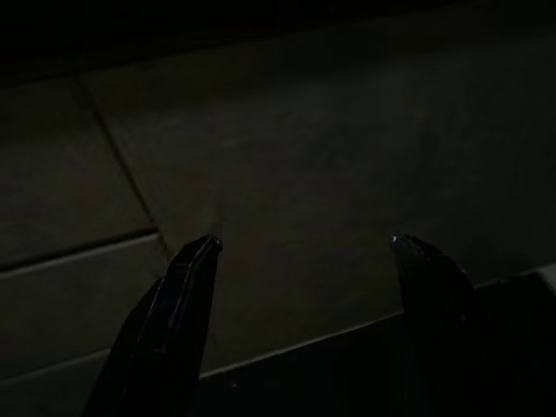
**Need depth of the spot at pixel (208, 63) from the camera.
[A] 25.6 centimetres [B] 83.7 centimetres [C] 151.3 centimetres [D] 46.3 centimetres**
[A]

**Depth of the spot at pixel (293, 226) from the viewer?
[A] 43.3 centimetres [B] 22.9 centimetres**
[A]

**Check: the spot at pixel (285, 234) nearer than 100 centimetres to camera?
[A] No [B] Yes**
[B]

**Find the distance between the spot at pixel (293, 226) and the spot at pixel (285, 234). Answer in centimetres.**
1.7 centimetres.

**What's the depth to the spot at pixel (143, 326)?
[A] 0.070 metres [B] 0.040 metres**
[A]

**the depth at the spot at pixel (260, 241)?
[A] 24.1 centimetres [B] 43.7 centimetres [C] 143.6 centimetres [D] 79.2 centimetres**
[B]

